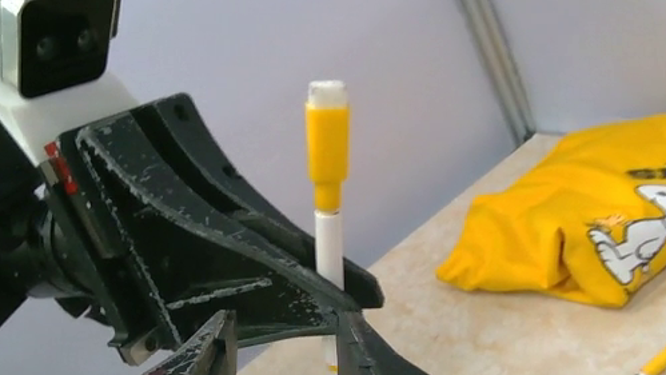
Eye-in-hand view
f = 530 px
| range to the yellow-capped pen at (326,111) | 153 millimetres. |
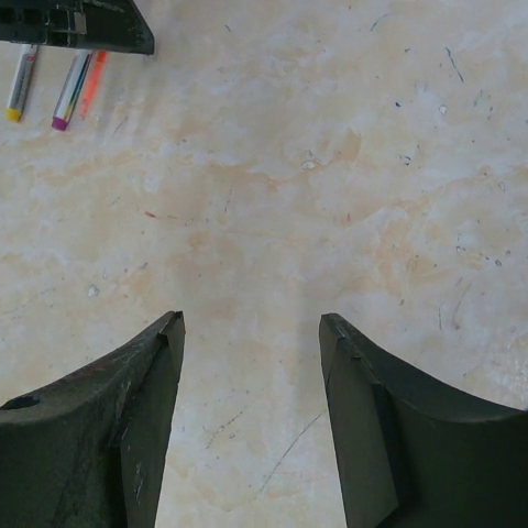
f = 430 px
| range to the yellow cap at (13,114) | 335 millimetres. |
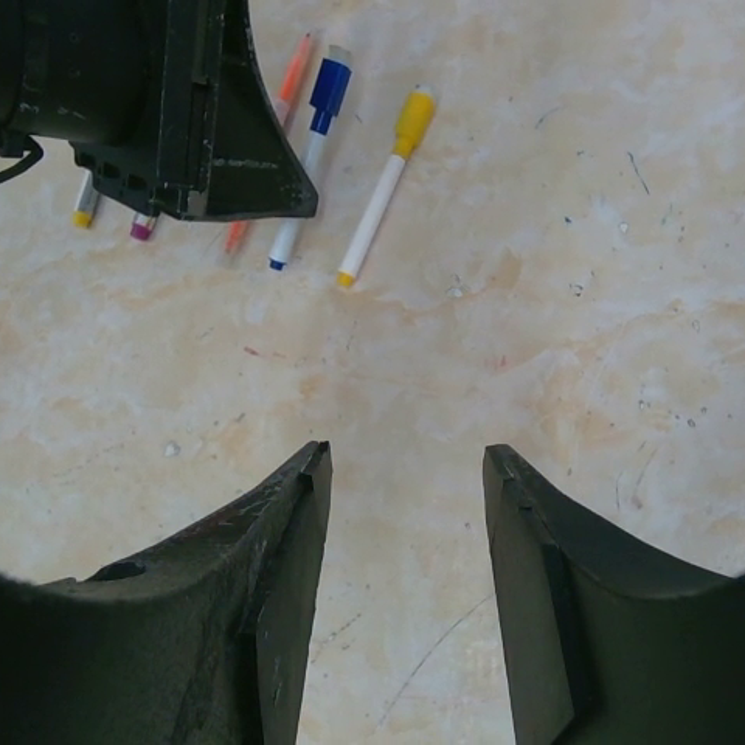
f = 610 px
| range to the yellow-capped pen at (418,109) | 311 millimetres. |
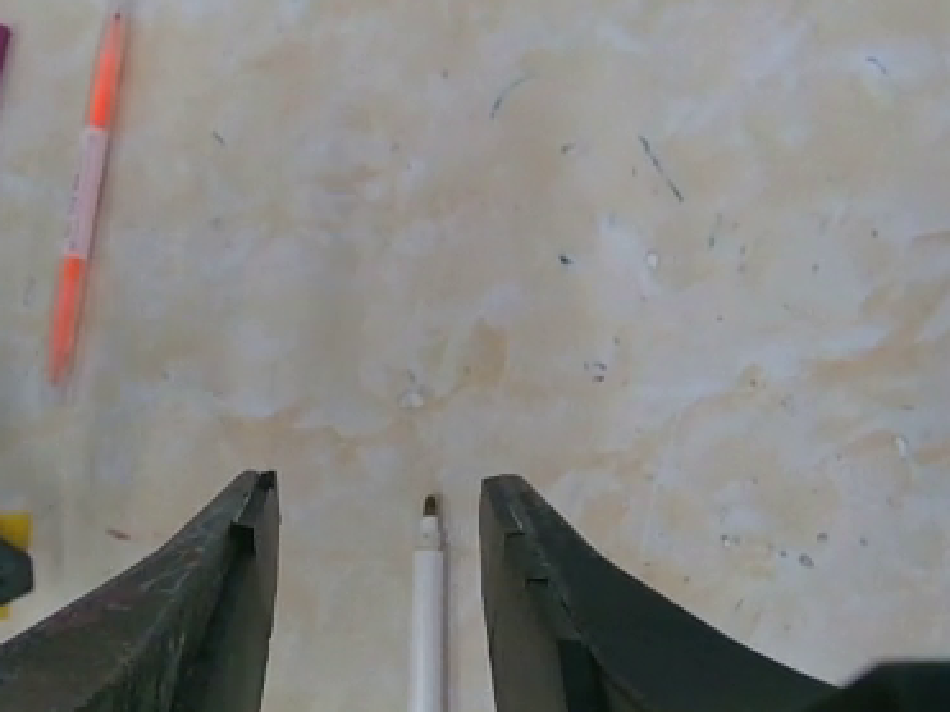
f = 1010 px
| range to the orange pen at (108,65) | 368 millimetres. |
